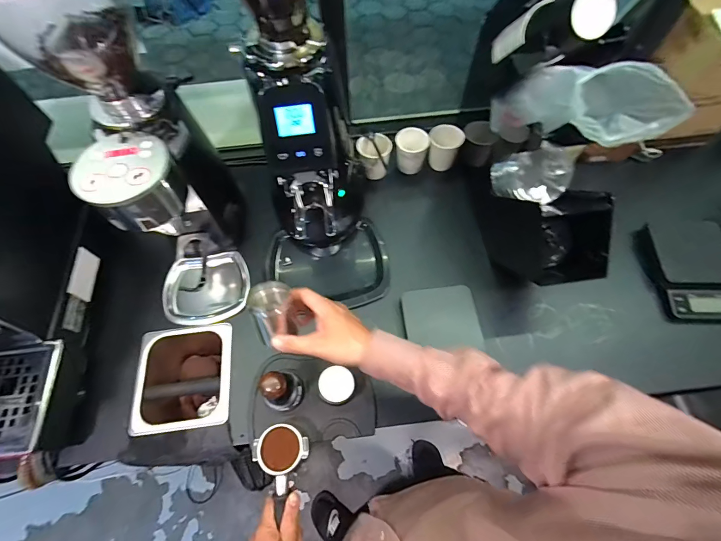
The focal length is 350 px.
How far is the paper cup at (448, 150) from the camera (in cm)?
74.9
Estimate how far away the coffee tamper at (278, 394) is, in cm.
55.1
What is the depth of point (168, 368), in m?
0.609
